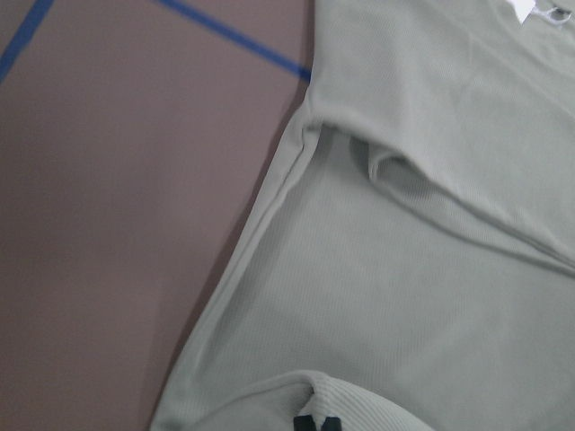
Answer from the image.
Query: distance camera pixel <114, 102>
1) 4.5 inches
2) 7.1 inches
3) 11.3 inches
Result: 3
Query: depth of pixel <4, 126>
1) 15.2 inches
2) 10.3 inches
Result: 2
Query: Of pixel <172, 214> and pixel <430, 174>, is the latter farther from the camera?
1) No
2) Yes
Result: 2
Query: Depth check: is pixel <378, 116> in front of pixel <180, 249> from the camera's point of view?
1) No
2) Yes
Result: 1
